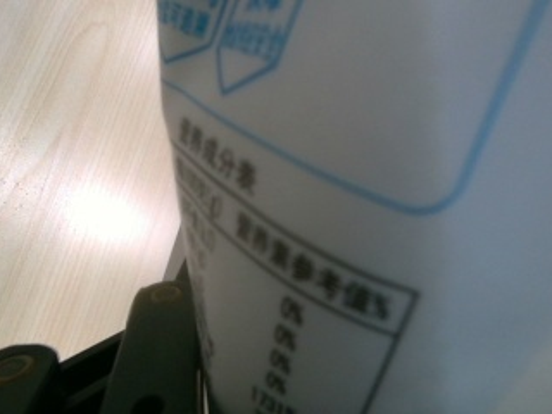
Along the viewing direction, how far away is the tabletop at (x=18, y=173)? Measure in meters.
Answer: 0.167 m
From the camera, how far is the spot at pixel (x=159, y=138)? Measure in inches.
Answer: 13.1 in
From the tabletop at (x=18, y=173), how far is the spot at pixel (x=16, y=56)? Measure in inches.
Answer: 2.0 in
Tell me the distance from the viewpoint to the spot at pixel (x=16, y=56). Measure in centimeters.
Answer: 15.0 cm
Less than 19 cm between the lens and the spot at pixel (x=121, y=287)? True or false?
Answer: False
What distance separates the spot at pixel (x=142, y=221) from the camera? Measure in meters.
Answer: 0.341 m
